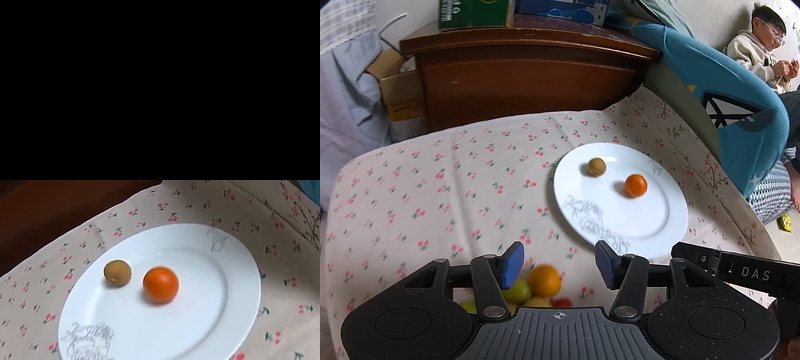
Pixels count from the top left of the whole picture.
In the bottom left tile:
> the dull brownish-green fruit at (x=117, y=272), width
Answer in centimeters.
The dull brownish-green fruit at (x=117, y=272): about 3.0 cm.
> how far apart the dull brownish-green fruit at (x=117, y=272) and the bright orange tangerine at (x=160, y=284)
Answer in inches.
It's about 2.4 in.
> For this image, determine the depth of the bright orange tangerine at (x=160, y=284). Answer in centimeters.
It's about 26.2 cm away.
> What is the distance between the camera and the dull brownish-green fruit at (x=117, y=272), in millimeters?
304 mm.
